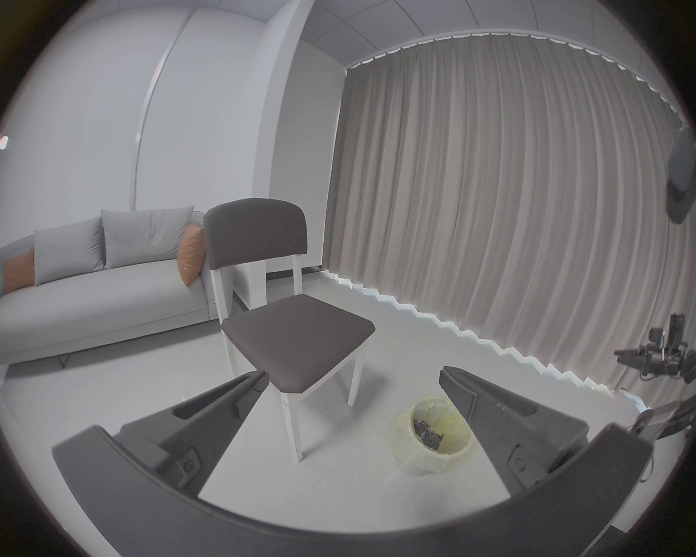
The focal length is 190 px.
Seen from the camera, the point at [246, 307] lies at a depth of 131.6 cm.
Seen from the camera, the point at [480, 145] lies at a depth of 108.5 cm.
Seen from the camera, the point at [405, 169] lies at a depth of 156.8 cm.
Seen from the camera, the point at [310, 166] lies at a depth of 195.8 cm.
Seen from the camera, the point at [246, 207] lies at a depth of 51.6 cm.
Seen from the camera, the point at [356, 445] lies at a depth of 56.9 cm.
